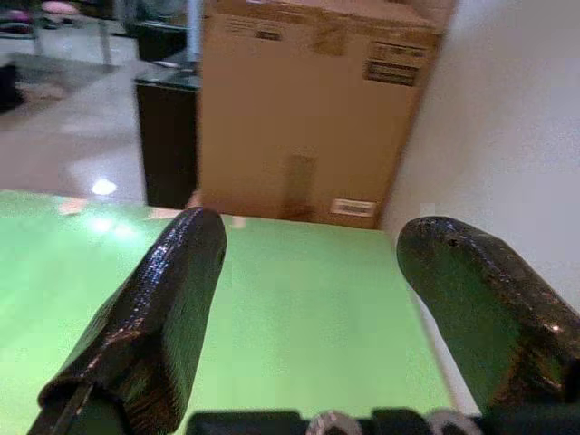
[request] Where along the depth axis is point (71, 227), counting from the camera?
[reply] About 530 millimeters
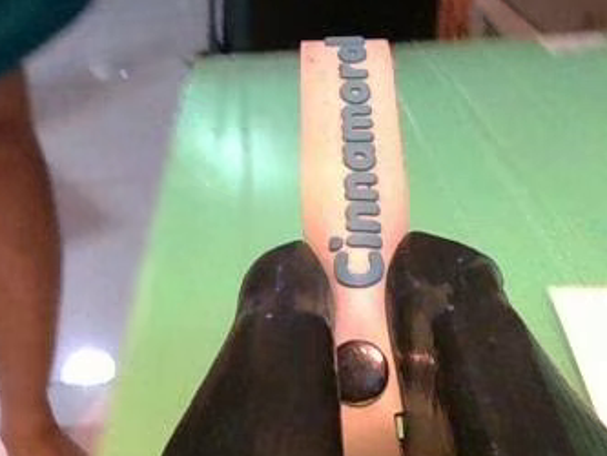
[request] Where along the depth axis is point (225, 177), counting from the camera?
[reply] About 351 millimeters
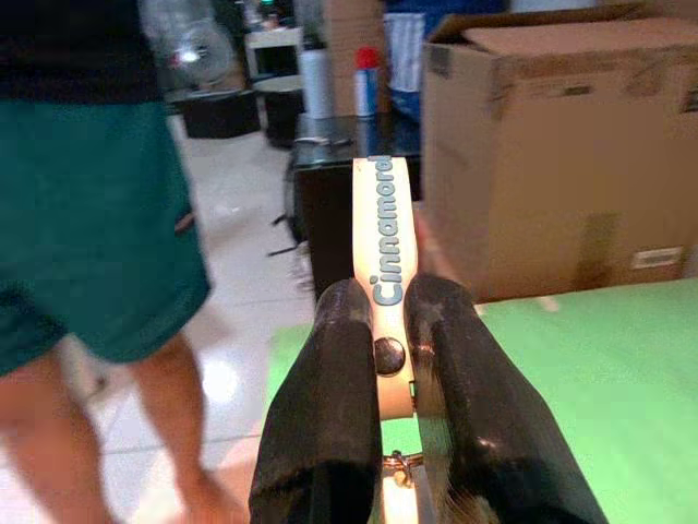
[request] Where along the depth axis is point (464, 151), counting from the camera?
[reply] About 644 millimeters
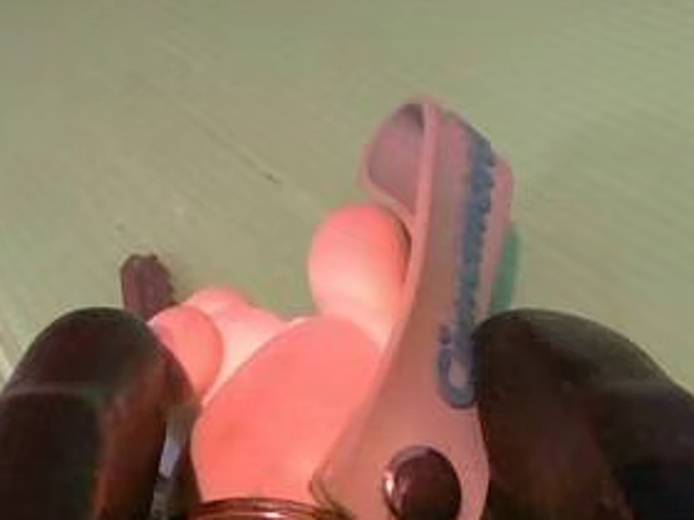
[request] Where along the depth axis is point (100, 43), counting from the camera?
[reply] About 231 millimeters
